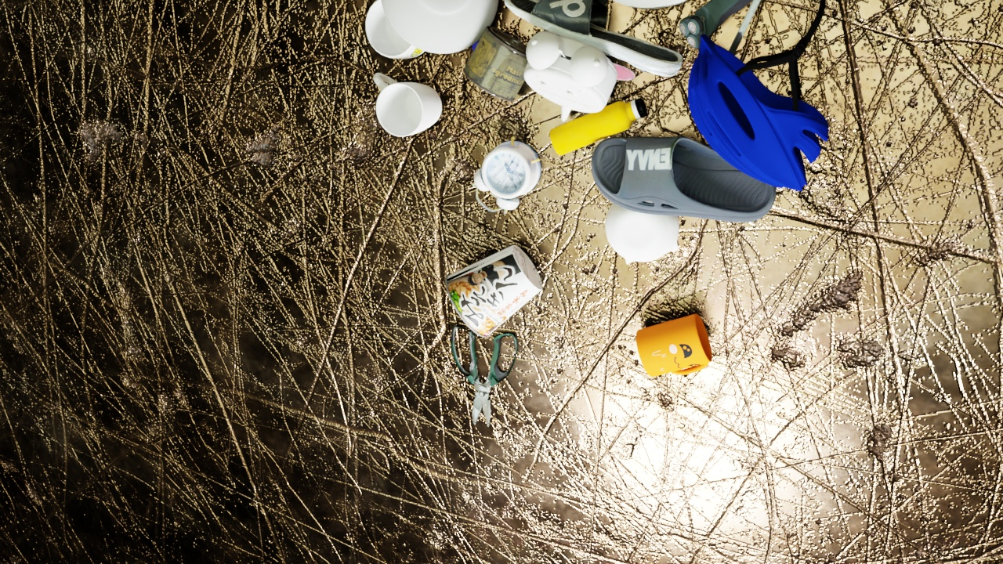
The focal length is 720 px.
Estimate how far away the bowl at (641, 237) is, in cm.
110.0
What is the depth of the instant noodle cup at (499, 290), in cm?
118.0
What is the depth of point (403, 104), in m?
1.103
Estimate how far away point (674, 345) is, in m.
1.095
